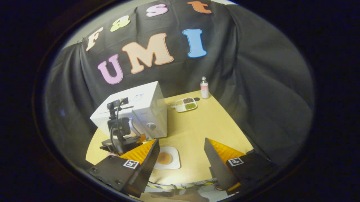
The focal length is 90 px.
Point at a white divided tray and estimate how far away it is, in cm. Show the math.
Pixel: (185, 104)
Endpoints: (174, 107), (196, 102)
Size in the image = √((196 − 174)² + (107 − 102)²) = 23 px
True size ≈ 16.9 cm
Distance from the camera = focal length × true size / size in the image = 90 × 16.9 / 23 = 66.1 cm
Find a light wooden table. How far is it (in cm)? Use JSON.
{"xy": [208, 123], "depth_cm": 49.0}
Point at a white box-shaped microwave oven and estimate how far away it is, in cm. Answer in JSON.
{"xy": [145, 109], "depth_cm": 33.7}
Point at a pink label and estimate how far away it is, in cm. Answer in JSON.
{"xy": [204, 88], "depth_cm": 65.0}
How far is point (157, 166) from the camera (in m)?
0.312
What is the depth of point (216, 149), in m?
0.102
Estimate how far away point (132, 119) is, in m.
0.343
